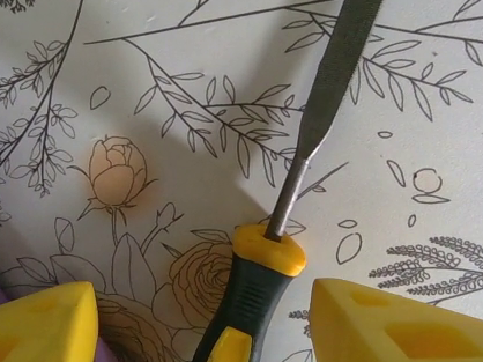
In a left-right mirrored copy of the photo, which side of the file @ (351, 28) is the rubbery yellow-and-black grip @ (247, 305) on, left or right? Right.
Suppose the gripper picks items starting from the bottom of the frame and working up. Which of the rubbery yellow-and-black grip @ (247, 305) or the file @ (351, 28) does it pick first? The rubbery yellow-and-black grip.
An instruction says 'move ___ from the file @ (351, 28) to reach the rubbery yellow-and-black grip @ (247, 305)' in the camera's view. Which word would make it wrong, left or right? Right.
